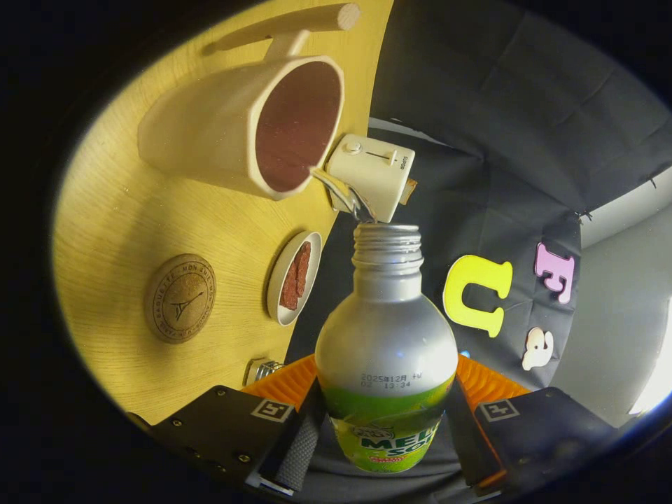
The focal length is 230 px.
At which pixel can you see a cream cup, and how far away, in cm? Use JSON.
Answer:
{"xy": [243, 126], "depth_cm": 5.3}

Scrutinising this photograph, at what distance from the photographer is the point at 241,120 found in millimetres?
51

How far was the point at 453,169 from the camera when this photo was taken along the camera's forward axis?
0.814m

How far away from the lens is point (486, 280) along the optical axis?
2.256 ft

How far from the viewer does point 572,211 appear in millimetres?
774

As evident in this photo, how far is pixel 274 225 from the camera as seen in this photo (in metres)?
0.325

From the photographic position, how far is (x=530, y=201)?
2.572 feet

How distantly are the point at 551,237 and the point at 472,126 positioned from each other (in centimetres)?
71.9

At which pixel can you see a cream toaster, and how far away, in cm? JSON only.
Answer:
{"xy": [374, 175], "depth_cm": 40.4}

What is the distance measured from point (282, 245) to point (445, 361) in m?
0.335

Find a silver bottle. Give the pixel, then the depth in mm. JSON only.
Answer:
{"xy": [384, 336], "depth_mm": 79}

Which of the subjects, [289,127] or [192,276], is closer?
[289,127]

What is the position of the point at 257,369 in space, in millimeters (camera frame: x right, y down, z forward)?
(-142, 218, 320)

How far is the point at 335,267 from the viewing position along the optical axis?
70.8 centimetres

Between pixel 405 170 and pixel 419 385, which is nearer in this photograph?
pixel 419 385

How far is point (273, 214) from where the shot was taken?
0.312 metres

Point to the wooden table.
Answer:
(119, 210)

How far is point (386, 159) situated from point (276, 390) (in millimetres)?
442

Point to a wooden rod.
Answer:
[292, 25]

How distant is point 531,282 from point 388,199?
783 mm

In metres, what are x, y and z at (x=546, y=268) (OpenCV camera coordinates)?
(0.924, 0.075, 0.702)

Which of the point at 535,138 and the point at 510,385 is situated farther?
the point at 535,138

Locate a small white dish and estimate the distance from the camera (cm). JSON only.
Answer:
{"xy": [292, 278], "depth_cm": 41.2}
